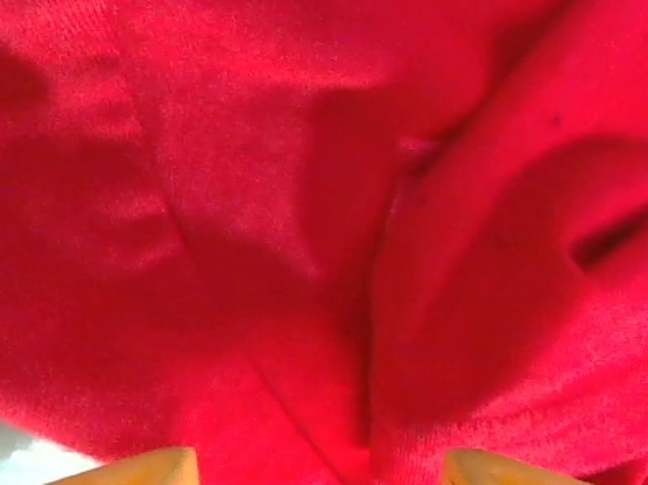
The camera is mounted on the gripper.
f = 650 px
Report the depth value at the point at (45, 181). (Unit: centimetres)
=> 8.6
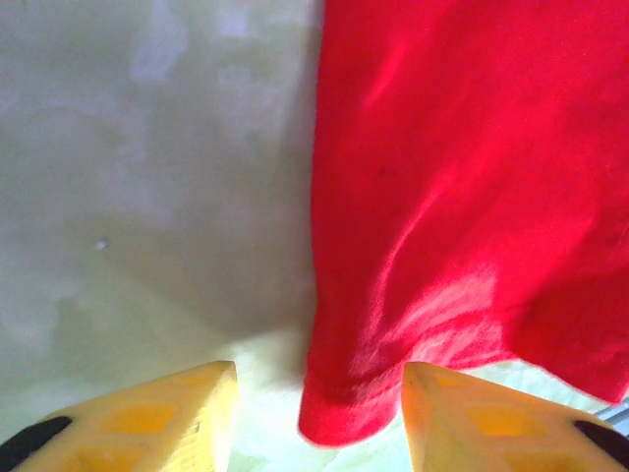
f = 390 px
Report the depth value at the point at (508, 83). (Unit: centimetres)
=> 10.0
